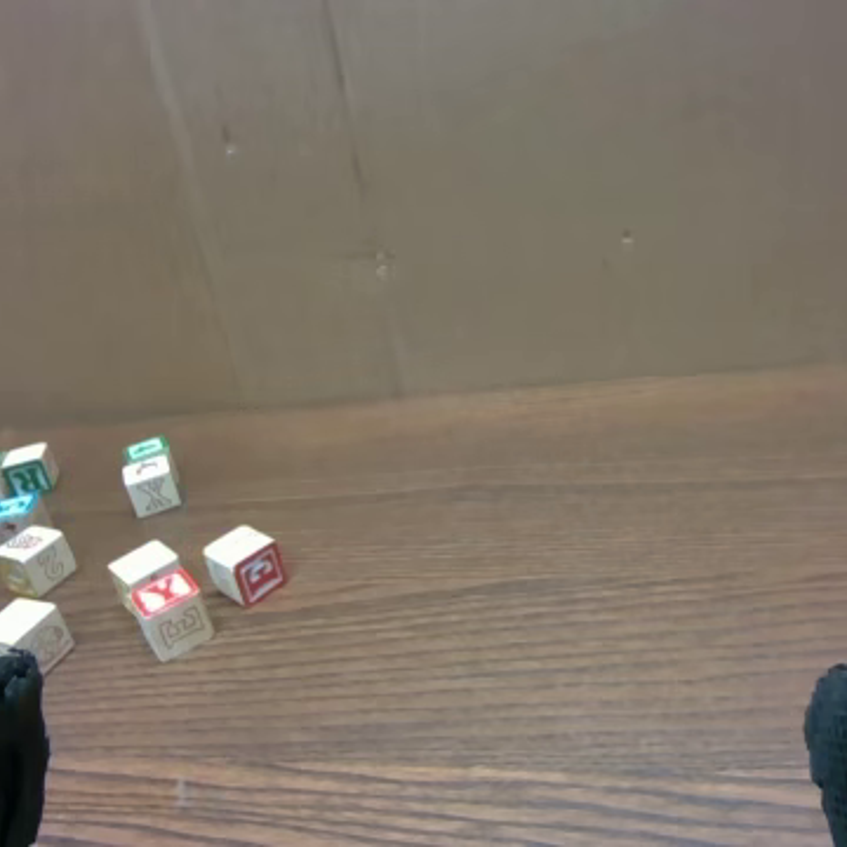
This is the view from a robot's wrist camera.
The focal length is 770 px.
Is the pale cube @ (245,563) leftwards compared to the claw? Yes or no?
yes
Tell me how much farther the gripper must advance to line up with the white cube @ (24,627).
234 millimeters
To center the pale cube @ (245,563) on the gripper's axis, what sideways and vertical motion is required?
109 millimeters to the left, then 170 millimeters down
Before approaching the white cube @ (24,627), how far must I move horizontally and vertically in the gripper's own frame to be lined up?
215 millimeters to the left, then 184 millimeters down
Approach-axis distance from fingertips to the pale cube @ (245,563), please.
271 millimeters
